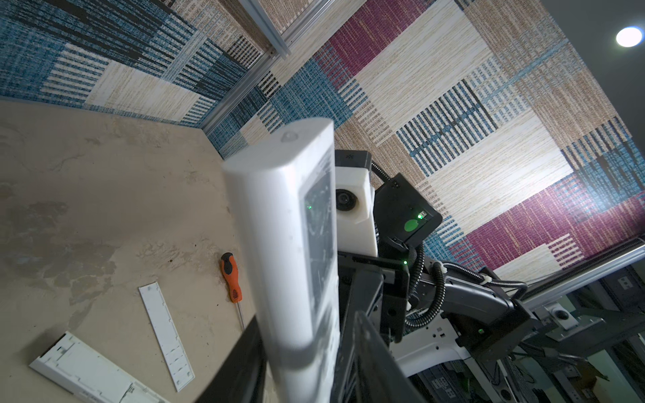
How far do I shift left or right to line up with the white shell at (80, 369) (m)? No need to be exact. Roughly 0.24 metres left.
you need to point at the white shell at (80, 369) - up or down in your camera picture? Go down to aim at the white shell at (80, 369).
